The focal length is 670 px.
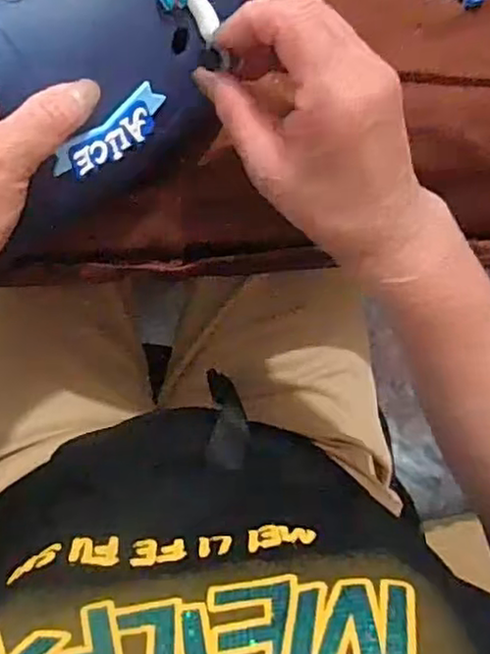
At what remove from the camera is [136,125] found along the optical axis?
306 millimetres

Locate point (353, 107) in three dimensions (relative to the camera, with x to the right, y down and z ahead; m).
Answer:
(0.042, -0.086, 0.262)

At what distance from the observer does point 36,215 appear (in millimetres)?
353

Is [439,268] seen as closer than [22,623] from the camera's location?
No

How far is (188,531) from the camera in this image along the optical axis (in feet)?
1.026

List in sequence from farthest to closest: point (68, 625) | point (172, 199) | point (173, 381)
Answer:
point (173, 381) → point (172, 199) → point (68, 625)

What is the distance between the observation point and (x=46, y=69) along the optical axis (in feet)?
0.891

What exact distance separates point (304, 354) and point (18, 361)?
8.06 inches

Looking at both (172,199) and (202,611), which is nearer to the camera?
(202,611)

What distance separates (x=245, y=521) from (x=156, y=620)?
3.02 inches

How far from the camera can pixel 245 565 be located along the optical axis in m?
0.282

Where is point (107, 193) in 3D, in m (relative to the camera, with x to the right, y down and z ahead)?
(-0.077, -0.075, 0.364)

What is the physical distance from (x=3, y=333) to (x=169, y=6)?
0.816 ft

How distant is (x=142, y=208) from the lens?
1.212ft

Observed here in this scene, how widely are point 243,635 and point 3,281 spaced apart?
223 millimetres

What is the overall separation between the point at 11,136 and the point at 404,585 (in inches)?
9.11

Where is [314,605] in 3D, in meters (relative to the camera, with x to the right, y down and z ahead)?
(0.024, 0.100, 0.254)

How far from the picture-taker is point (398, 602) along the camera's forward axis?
25.9 cm

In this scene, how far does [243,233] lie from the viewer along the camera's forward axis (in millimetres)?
372

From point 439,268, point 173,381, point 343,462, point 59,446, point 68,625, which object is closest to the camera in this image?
point 68,625

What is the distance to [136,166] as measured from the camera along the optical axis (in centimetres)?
36.3

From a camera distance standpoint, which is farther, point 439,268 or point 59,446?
point 59,446

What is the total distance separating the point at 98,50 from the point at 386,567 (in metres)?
0.248
